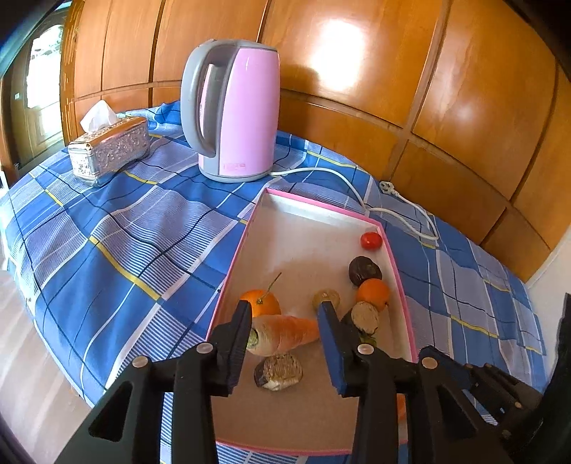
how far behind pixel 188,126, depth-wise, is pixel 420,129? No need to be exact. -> 13 cm
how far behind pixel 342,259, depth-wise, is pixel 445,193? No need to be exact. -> 16 cm
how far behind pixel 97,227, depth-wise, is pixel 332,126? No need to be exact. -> 22 cm
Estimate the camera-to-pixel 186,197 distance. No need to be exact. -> 30 cm
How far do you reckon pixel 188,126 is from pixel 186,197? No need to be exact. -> 11 cm
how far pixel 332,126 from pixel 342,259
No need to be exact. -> 34 cm
